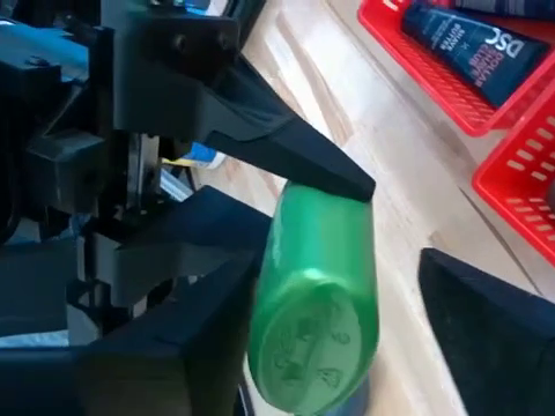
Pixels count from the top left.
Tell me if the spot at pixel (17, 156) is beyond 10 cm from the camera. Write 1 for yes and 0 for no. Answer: 1
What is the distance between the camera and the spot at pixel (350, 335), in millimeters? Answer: Estimated at 87 mm.
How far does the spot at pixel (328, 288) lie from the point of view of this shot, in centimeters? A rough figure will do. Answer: 8 cm, roughly.
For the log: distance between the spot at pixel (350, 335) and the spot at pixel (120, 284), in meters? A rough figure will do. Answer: Around 0.08 m.
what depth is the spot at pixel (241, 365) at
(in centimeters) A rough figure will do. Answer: The depth is 9 cm.
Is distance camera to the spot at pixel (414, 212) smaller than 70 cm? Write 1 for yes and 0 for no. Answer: 1
